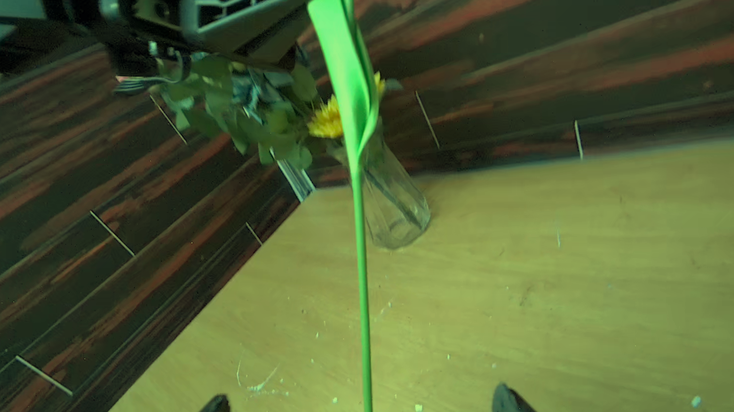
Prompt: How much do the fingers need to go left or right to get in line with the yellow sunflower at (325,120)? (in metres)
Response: Left by 0.04 m

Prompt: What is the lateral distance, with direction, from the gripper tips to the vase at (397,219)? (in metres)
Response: Right by 0.06 m

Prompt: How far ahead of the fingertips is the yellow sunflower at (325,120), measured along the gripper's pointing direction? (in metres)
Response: 0.40 m

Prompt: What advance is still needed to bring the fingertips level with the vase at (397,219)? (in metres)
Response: 0.40 m

